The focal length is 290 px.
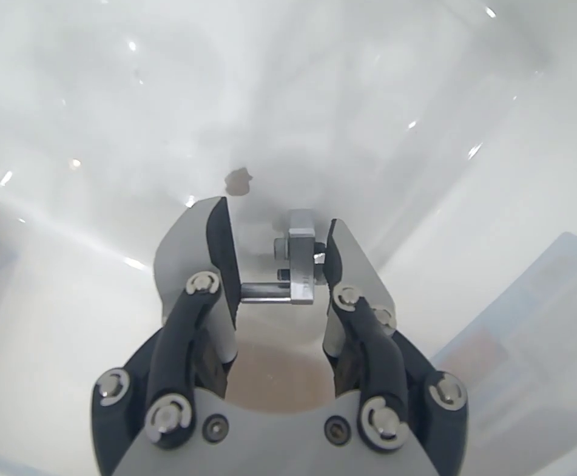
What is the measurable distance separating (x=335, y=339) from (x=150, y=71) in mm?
124

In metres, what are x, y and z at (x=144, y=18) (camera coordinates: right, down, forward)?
(-0.055, -0.085, 0.101)

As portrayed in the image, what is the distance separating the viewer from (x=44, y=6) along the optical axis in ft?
0.305

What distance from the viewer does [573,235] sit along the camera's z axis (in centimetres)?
15.6

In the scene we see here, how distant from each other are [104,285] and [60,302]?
3.0cm

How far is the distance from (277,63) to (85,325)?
0.179 meters

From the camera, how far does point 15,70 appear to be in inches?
4.01

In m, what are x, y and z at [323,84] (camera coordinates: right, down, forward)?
(0.015, -0.064, 0.120)

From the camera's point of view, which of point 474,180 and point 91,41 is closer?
point 91,41

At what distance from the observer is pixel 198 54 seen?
0.110m

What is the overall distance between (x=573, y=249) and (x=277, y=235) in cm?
16.0

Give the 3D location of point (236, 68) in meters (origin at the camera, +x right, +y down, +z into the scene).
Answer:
(-0.021, -0.070, 0.114)

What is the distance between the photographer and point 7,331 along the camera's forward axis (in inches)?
6.31

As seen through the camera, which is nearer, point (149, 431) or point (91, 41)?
point (149, 431)

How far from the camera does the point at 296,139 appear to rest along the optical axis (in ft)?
0.425

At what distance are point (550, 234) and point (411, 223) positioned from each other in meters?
0.074

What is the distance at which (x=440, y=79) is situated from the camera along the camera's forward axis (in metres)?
0.122

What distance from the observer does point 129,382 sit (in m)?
0.069

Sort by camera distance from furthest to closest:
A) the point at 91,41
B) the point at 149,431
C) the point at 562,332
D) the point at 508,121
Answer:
the point at 562,332, the point at 508,121, the point at 91,41, the point at 149,431

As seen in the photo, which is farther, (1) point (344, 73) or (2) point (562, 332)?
(2) point (562, 332)

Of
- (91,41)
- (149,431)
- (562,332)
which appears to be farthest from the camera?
(562,332)

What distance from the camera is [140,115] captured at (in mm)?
118

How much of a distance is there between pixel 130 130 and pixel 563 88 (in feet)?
0.625
